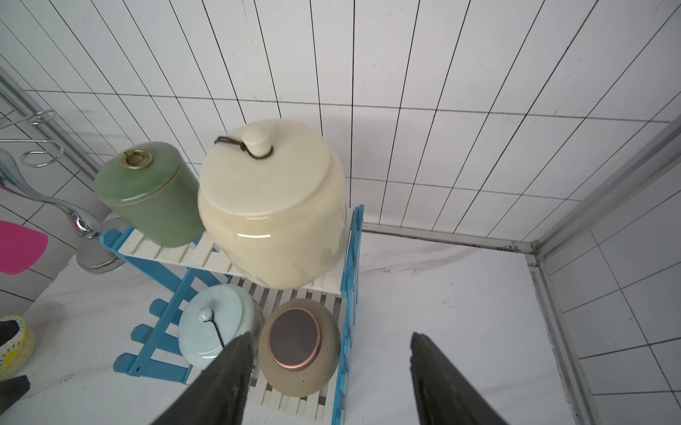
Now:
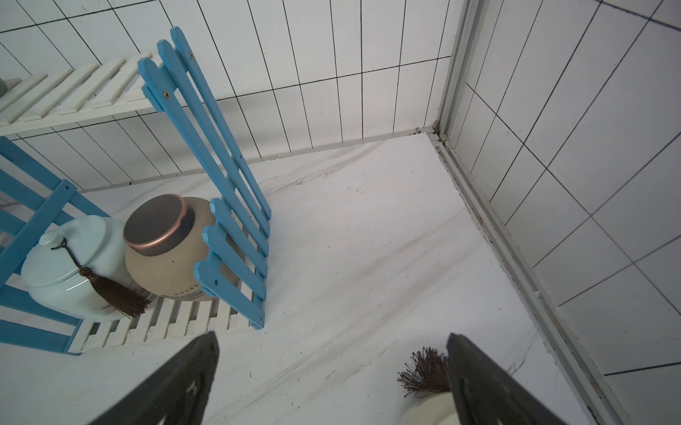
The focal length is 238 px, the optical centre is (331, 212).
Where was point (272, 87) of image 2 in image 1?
[387, 179]
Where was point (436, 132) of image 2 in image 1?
[534, 252]
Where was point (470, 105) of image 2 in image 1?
[587, 253]
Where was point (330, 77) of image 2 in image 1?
[446, 186]
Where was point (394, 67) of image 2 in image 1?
[515, 194]
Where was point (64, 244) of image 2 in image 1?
[212, 319]
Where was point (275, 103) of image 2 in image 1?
[383, 190]
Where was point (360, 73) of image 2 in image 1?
[477, 190]
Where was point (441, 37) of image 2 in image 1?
[578, 185]
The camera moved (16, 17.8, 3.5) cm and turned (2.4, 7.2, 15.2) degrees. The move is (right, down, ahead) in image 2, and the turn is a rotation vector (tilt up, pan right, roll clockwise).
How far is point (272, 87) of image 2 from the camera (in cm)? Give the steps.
Match in image 1: (387, 179)
Lens distortion: small, but non-square pixels can throw off triangulation
Depth by eye ~ 49.6 cm
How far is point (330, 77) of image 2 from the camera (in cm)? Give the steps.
Match in image 1: (446, 186)
Lens distortion: small, but non-square pixels can throw off triangulation
Depth by eye ~ 49.2 cm
